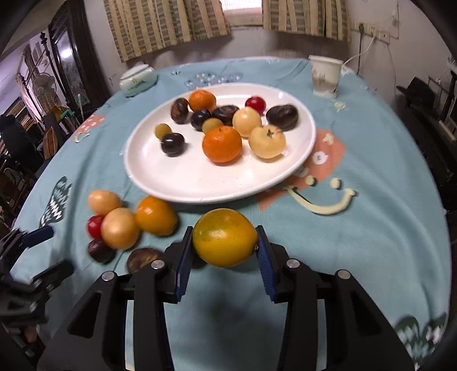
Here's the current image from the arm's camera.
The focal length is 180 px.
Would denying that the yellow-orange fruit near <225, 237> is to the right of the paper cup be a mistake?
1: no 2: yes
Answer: 1
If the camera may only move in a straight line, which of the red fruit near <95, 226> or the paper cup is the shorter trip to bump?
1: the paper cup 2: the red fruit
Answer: 2
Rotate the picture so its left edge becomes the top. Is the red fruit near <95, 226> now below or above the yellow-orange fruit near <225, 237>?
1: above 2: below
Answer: 1
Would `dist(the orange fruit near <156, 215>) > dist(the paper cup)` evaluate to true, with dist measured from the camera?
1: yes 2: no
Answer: 2
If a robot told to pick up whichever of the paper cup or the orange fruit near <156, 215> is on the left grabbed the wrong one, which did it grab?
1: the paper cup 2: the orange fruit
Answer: 1
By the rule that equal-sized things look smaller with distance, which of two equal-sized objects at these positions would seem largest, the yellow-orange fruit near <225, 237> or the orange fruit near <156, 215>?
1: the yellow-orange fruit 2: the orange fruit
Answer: 1
